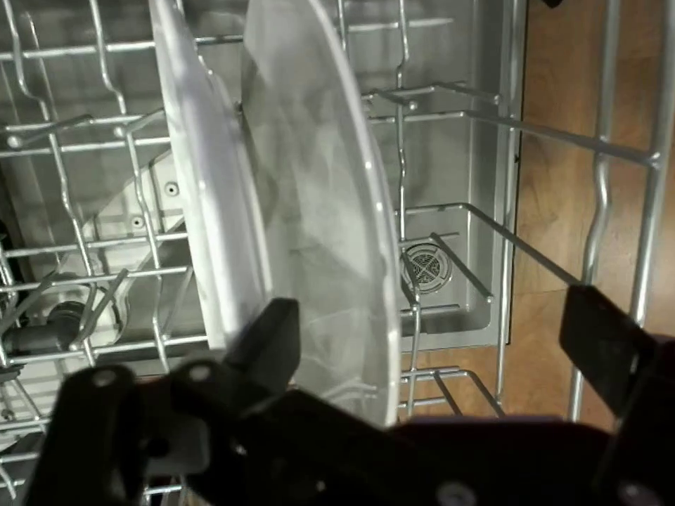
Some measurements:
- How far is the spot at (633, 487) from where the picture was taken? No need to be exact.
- Roughly 7 centimetres from the viewpoint.
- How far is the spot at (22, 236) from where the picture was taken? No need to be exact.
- Roughly 68 centimetres from the viewpoint.
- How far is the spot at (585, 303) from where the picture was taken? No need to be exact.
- Roughly 15 centimetres from the viewpoint.
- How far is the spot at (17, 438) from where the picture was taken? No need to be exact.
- Roughly 36 centimetres from the viewpoint.
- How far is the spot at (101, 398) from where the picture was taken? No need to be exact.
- Roughly 10 centimetres from the viewpoint.
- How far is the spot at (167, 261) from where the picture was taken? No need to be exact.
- Roughly 33 centimetres from the viewpoint.
